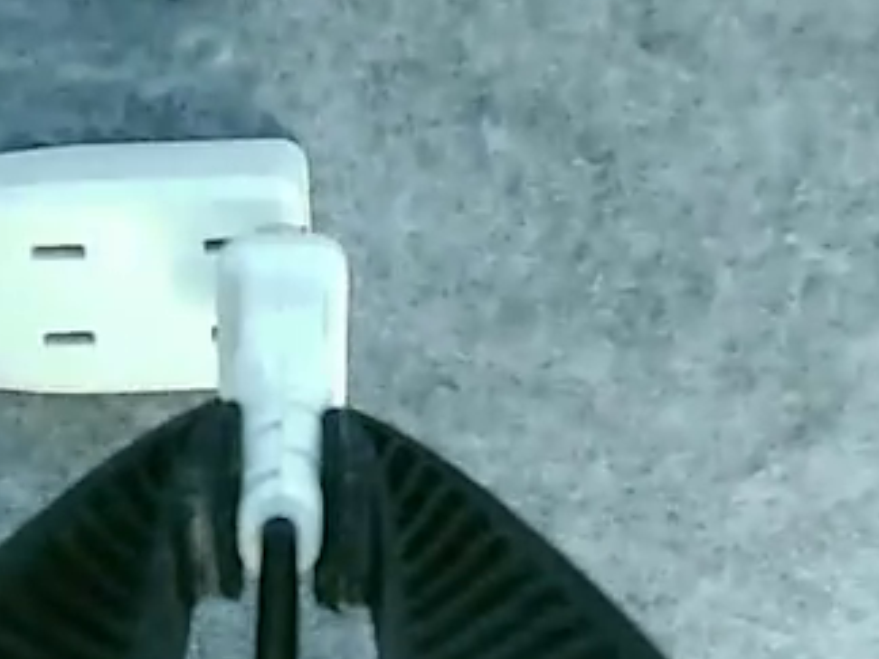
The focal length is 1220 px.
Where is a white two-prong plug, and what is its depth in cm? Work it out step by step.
Pixel: (280, 332)
Edges: (237, 404), (343, 404)
Span in the image = 343 - 237 = 106 px
True span ~ 1.2 cm
Depth = focal length * true span / span in the image = 1220 * 1.2 / 106 = 13.8 cm
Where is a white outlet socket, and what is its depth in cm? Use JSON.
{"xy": [85, 275], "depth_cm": 16.1}
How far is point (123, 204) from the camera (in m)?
0.158
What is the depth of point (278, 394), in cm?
13.2
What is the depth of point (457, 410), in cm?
18.0
